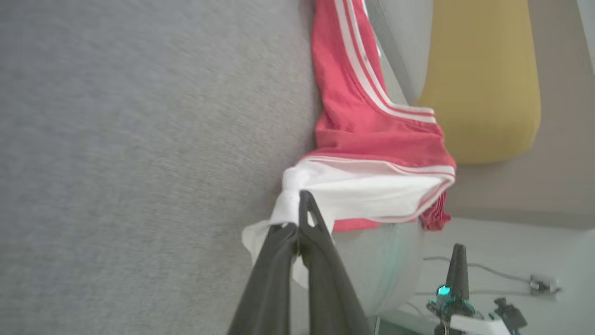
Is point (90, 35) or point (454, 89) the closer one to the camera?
point (90, 35)

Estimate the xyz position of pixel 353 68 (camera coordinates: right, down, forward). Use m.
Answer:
(0.058, -0.112, 0.231)

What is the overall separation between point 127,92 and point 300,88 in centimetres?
13.5

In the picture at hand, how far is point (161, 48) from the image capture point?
12.4 cm

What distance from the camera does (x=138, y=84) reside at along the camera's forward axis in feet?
0.383

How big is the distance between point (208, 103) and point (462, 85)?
0.970m

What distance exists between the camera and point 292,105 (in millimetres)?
201

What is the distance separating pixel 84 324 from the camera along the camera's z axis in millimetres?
110

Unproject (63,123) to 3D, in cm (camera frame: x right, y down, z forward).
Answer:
(-10.5, -2.4, 9.7)

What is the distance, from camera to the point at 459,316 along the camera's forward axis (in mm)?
358

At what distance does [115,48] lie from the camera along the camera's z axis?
0.109 m

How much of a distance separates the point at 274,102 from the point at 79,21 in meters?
0.121

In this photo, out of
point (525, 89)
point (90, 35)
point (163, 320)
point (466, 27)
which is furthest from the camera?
point (466, 27)

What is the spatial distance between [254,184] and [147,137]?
0.077 metres

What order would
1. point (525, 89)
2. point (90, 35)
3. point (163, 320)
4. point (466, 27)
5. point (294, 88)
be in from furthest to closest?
point (466, 27)
point (525, 89)
point (294, 88)
point (163, 320)
point (90, 35)

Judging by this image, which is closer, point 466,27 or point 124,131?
point 124,131

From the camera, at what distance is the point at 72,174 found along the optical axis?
101 mm

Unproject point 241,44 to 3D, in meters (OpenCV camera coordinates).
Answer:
(-0.040, -0.095, 0.160)

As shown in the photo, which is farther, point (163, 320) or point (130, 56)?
point (163, 320)

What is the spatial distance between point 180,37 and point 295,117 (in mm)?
104

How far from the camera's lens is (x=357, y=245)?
0.318 metres

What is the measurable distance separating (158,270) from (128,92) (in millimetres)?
101

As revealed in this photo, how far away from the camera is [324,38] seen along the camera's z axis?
224mm
